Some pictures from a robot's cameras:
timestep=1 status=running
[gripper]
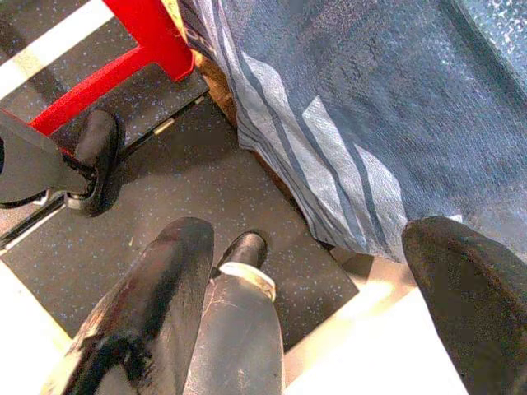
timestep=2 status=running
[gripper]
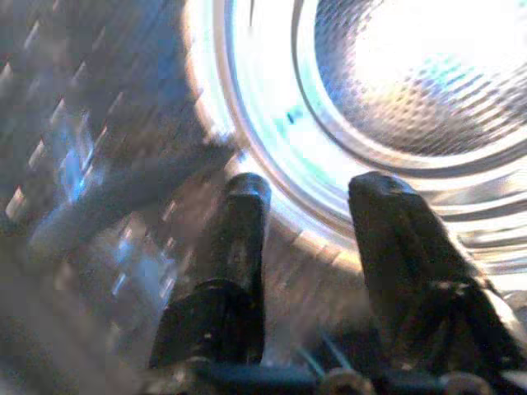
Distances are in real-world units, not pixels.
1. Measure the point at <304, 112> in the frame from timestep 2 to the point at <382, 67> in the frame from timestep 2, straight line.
0.123 m
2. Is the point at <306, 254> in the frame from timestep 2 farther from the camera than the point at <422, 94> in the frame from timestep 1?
yes
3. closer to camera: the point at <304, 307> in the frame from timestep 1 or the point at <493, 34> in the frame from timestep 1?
the point at <493, 34> in the frame from timestep 1
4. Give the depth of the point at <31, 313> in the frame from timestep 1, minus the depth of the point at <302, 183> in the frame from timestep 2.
0.136 m
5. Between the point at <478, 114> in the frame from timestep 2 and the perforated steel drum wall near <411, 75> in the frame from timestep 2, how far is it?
0.099 m
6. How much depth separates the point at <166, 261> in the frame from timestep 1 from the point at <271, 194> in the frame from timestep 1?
0.557 m
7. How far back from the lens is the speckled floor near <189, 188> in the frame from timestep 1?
0.624 m
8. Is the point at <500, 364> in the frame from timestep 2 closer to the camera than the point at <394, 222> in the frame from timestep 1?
yes
